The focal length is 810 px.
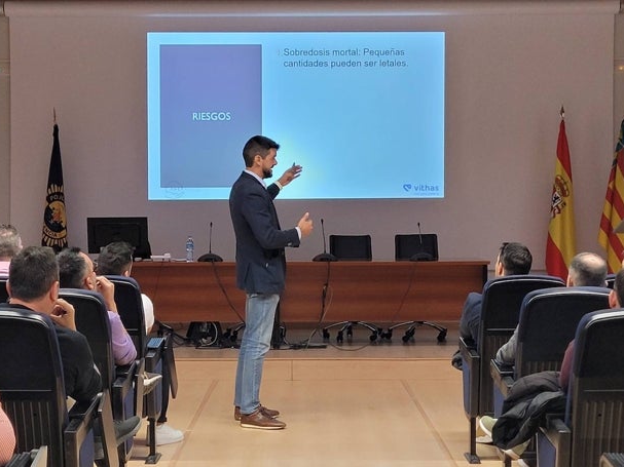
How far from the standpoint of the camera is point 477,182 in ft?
27.0

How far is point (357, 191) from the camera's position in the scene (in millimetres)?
8092

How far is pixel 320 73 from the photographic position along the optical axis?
798 centimetres

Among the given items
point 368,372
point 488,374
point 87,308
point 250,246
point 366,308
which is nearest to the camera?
point 87,308

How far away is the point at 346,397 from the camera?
530cm

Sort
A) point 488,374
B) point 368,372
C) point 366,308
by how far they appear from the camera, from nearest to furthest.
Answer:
point 488,374
point 368,372
point 366,308

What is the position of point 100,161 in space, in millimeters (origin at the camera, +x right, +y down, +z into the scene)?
(-2167, -736, 8249)

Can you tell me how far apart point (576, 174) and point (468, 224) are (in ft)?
4.02

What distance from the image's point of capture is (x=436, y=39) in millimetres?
8066

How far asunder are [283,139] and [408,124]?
1260 mm

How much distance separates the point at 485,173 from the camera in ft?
27.0

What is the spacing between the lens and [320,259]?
7.28 meters

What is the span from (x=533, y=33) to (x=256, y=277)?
16.6 feet

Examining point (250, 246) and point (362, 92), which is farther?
point (362, 92)

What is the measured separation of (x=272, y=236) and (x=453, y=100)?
438 cm

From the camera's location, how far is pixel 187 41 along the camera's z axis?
802 cm

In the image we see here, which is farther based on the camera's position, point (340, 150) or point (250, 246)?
point (340, 150)

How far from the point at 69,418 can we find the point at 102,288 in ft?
2.80

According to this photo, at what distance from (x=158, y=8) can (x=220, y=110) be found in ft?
3.95

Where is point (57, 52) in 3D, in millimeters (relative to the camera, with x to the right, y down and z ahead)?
(-2581, -1832, 8165)

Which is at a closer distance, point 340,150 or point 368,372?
point 368,372

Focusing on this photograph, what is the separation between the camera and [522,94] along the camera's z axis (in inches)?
323

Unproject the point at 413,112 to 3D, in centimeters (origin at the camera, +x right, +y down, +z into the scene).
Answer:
(102, -121, 804)
